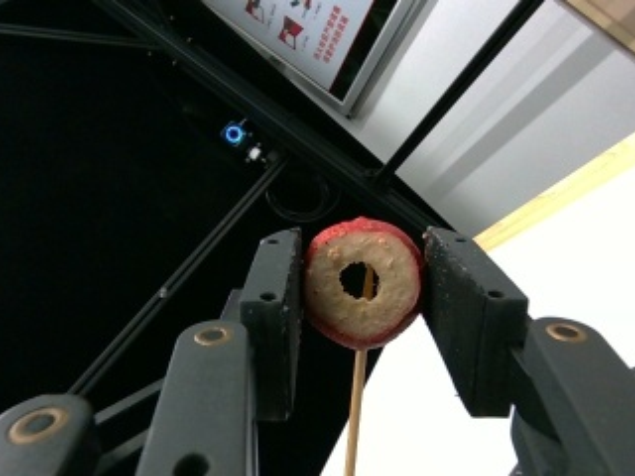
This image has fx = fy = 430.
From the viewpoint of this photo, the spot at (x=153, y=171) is 1.4m away.
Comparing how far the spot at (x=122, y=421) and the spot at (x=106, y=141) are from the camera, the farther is the spot at (x=106, y=141).
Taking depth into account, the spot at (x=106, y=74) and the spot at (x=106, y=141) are 0.3m apart.
